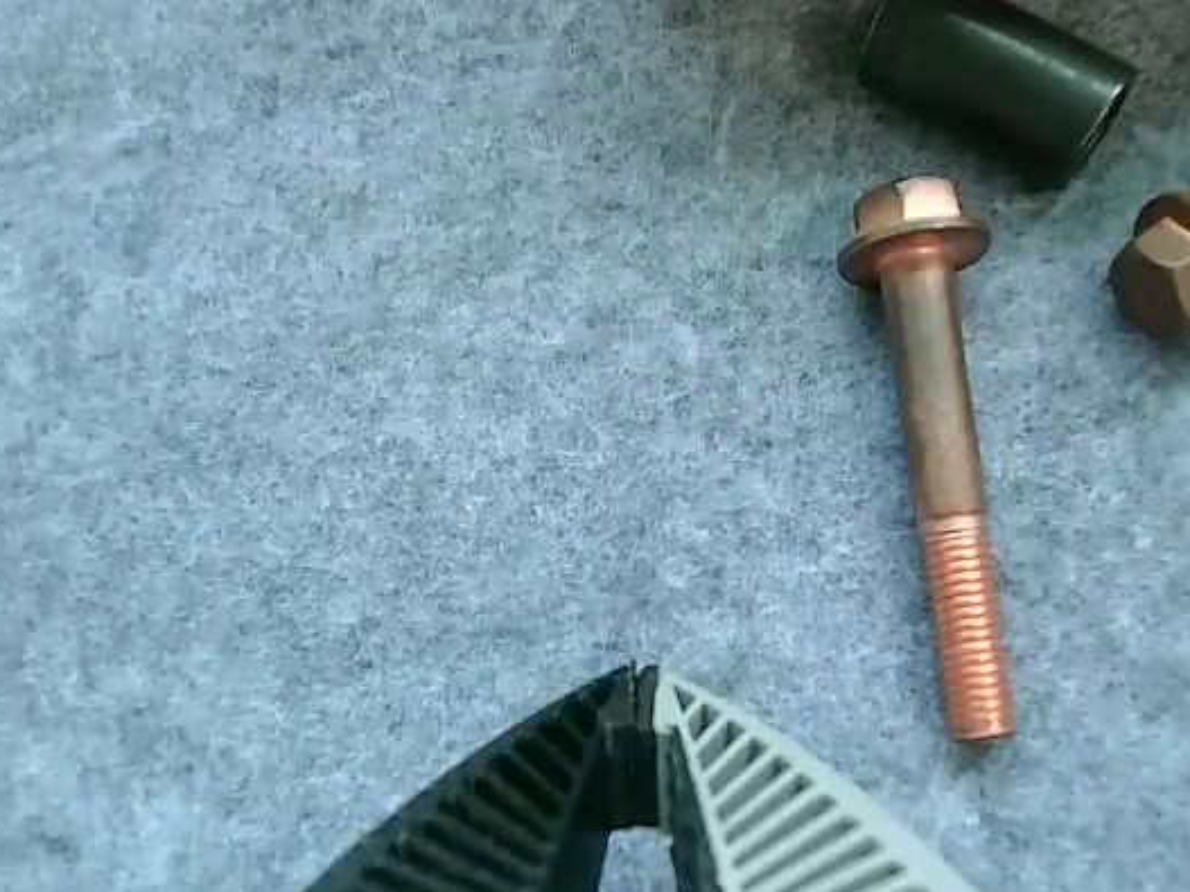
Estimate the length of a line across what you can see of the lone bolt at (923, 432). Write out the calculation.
Actual span: about 6.1 cm
Edges: (909, 179), (935, 646)
Span in pixels = sqrt((935 - 909)^2 + (646 - 179)^2) = 468 px
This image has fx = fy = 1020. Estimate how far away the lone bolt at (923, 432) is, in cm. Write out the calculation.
Distance from the camera = focal length * actual span / span in pixels = 1020 * 6.1 / 468 = 13.3 cm
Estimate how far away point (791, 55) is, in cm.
15.3
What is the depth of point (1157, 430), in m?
0.138
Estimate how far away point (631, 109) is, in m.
0.154
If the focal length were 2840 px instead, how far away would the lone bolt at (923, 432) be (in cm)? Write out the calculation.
Distance from the camera = focal length * actual span / span in pixels = 2840 * 6.1 / 468 = 37.0 cm
